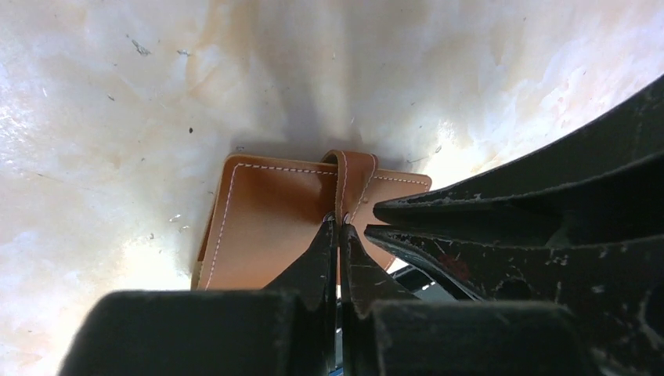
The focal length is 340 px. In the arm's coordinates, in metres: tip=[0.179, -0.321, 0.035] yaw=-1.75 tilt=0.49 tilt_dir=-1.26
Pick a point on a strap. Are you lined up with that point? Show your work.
Strap: at (358, 164)
Where the gripper would land: (327, 217)
Offset right in the picture ≈ 0.014 m
Offset up in the picture ≈ 0.026 m
Picture right, in the arm's axes = (cos(yaw), sin(yaw)) = (cos(-1.75), sin(-1.75)) = (-0.178, -0.984)
Picture up, in the arm's axes = (-sin(yaw), cos(yaw)) = (0.984, -0.178)
Move = offset right * picture right + offset up * picture up = 0.014 * (-0.178, -0.984) + 0.026 * (0.984, -0.178) = (0.023, -0.018) m
Goal = tip + move = (0.179, -0.321) + (0.023, -0.018) = (0.202, -0.339) m
Distance to move = sqrt(0.023^2 + (-0.018)^2) = 0.029 m
Lined up (within 0.02 m)? 0.029 >= 0.02, so no
